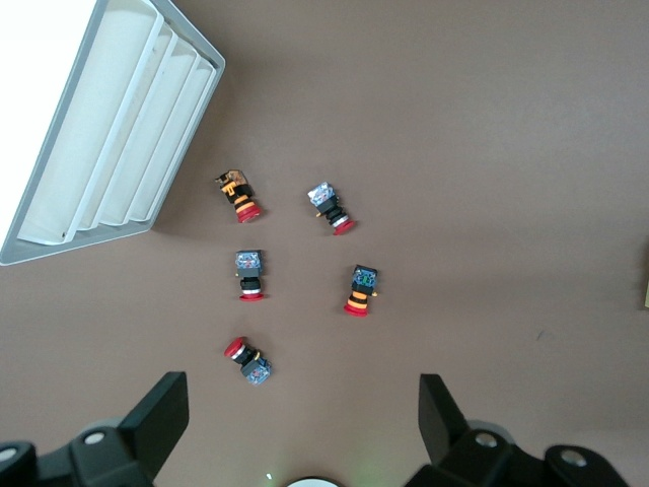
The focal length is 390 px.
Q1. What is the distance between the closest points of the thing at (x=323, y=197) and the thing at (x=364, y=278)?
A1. About 5.3cm

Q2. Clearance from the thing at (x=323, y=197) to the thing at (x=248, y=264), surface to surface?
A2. About 10.5cm

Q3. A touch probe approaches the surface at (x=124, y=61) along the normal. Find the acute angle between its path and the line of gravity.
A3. About 87°

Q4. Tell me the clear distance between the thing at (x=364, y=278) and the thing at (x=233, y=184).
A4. About 16.7cm

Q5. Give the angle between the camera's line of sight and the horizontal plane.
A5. About 81°

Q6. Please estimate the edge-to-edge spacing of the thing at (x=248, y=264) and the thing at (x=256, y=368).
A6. About 6.9cm

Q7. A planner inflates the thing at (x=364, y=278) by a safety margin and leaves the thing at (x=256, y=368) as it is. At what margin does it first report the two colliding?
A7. About 16.0cm

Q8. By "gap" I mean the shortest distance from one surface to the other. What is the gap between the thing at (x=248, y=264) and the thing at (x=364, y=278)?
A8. About 12.9cm

